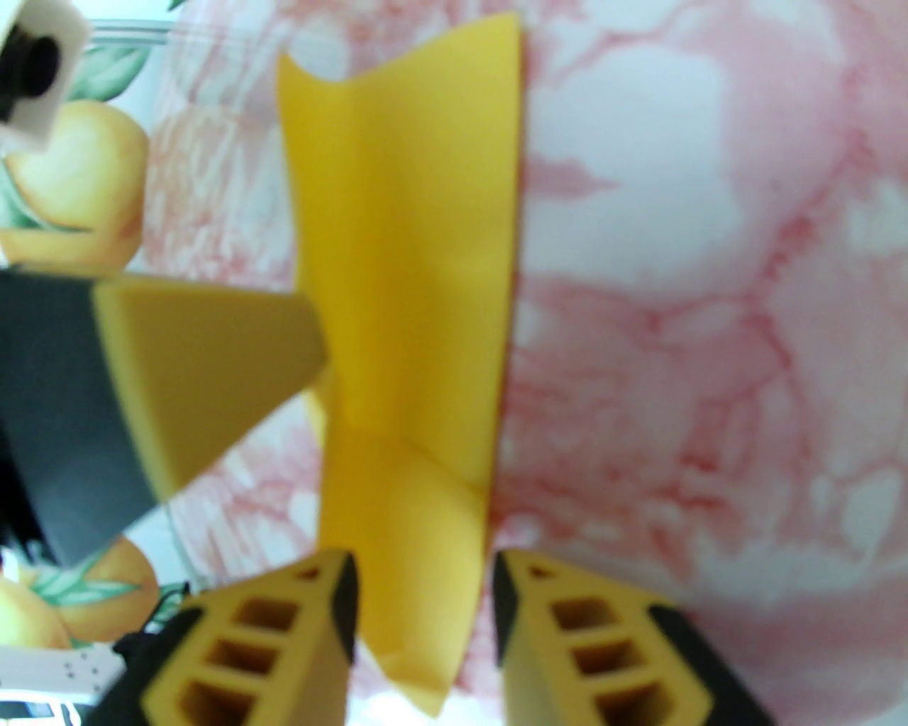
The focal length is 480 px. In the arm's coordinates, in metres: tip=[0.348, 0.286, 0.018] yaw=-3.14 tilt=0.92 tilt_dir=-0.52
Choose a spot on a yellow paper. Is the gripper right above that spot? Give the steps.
Yellow paper: at (401, 157)
Spot straight below the gripper: (491, 556)
Offset right in the picture ≈ -0.024 m
Offset up in the picture ≈ 0.093 m
Picture right, in the arm's axes = (cos(yaw), sin(yaw)) = (cos(-3.14), sin(-3.14)) = (-1.000, -0.002)
Picture up, in the arm's axes = (-sin(yaw), cos(yaw)) = (0.002, -1.000)
Move = offset right × picture right + offset up × picture up = -0.024 × (-1.000, -0.002) + 0.093 × (0.002, -1.000) = (0.024, -0.093) m
Goal = tip + move = (0.348, 0.286) + (0.024, -0.093) = (0.372, 0.193) m
Distance to move = √(0.024² + (-0.093)²) = 0.096 m
Lined up (within 0.02 m)? 0.096 ≥ 0.02, so no
